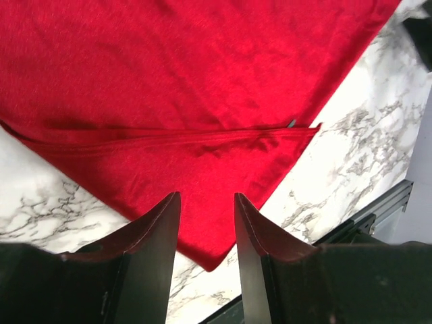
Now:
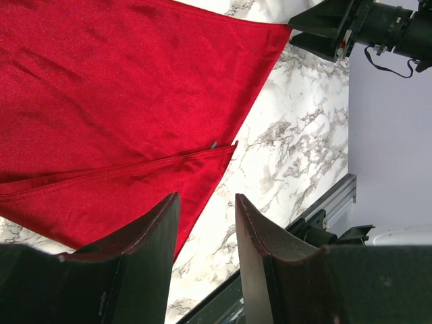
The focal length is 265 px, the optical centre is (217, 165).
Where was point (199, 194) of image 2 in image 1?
[268, 179]
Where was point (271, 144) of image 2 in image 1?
[345, 133]
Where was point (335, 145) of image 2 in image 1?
[402, 145]
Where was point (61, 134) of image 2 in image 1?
[138, 80]
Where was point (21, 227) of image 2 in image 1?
[77, 187]
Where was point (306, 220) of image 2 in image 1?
[354, 222]
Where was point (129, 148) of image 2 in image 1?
[206, 112]
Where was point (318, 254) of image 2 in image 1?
on the gripper
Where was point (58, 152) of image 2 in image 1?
[130, 102]
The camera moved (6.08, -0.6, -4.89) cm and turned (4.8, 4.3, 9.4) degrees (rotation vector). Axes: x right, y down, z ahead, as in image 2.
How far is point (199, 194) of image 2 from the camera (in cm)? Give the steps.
Match in image 1: (268, 179)
Lens distortion: small
Corrected for the turn = (268, 179) rotated by (-4.8, -4.3, -9.4) degrees = (251, 194)
Shift in x = 251 - 199 = 52 px
Pixels from centre = 251 - 217 = 34 px
Depth = (focal length × move right - pixels from centre × move ahead) / shift = (265 × 6.08 - 34 × (-4.89)) / 52 = (1611.2 - (-166.26)) / 52 = 1777.46 / 52 = 34.2 cm
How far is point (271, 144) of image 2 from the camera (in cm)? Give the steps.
Match in image 1: (345, 133)
Lens distortion: small
Corrected for the turn = (345, 133) rotated by (-4.8, -4.3, -9.4) degrees = (315, 138)
Shift in x = 315 - 271 = 44 px
Pixels from centre = 315 - 217 = 98 px
Depth = (focal length × move right - pixels from centre × move ahead) / shift = (265 × 6.08 - 98 × (-4.89)) / 44 = (1611.2 - (-479.22)) / 44 = 2090.42 / 44 = 47.5 cm
